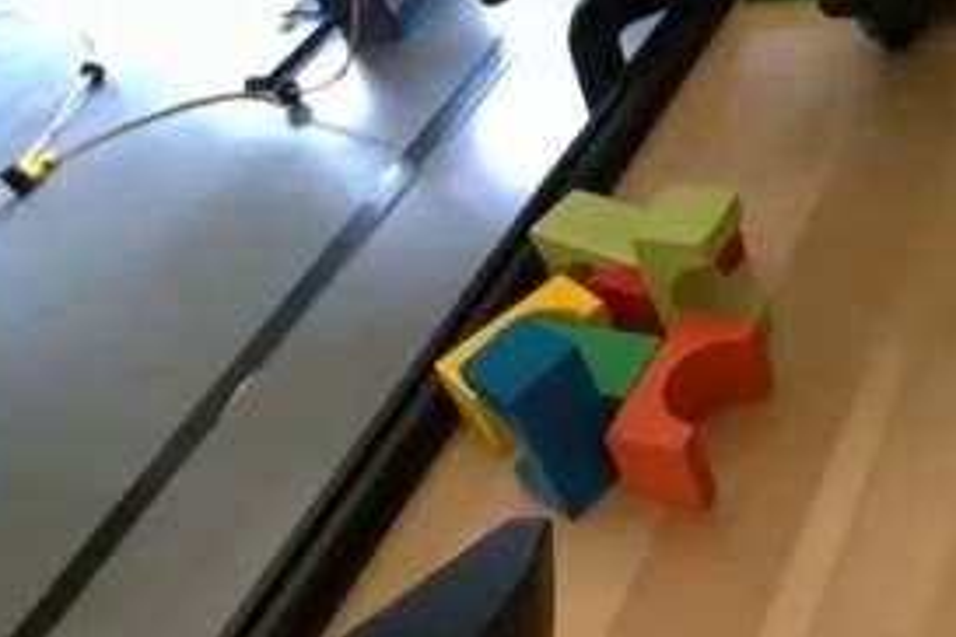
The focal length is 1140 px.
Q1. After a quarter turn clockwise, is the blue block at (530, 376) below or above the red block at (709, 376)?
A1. above

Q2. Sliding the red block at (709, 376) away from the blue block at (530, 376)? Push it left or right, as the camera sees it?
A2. right

